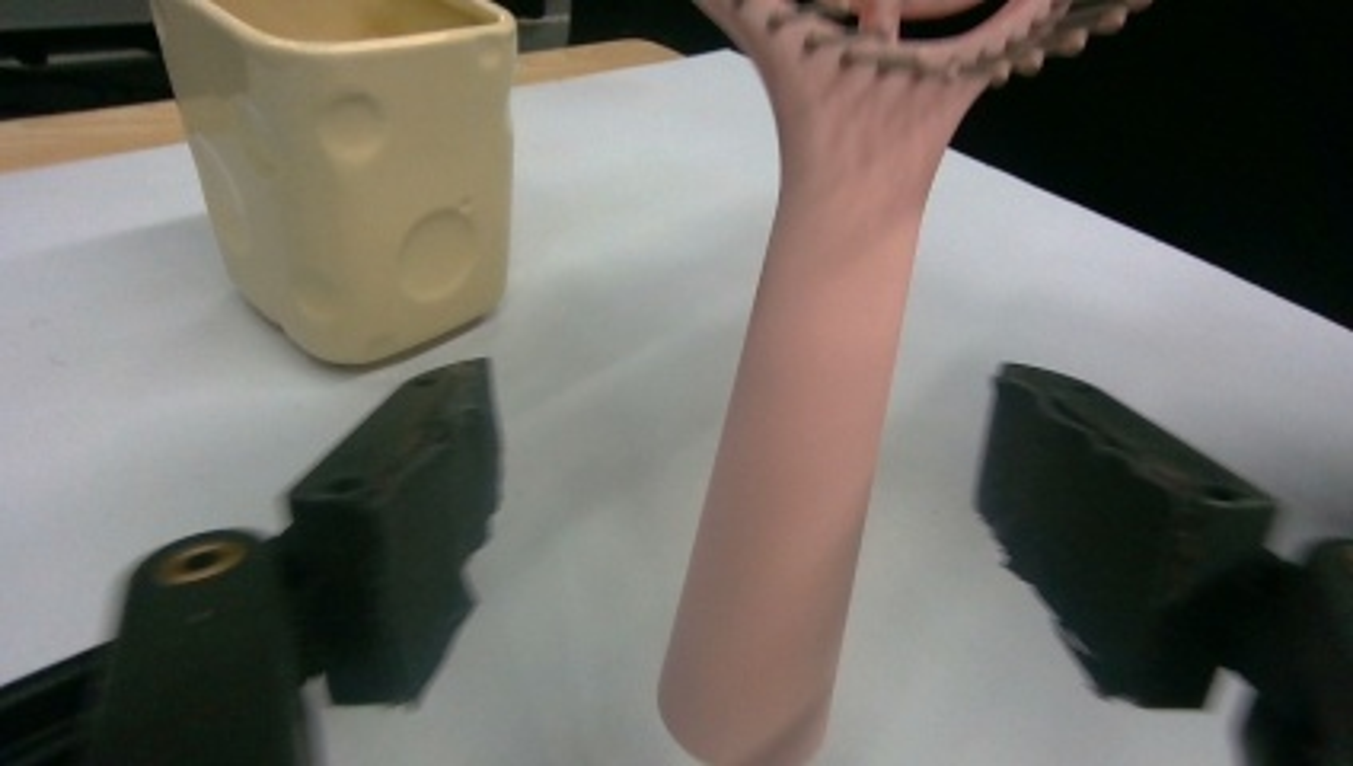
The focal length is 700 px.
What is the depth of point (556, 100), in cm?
45.4
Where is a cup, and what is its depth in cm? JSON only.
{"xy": [339, 94], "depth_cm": 17.7}
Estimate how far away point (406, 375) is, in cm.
24.5
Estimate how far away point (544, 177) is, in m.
0.374
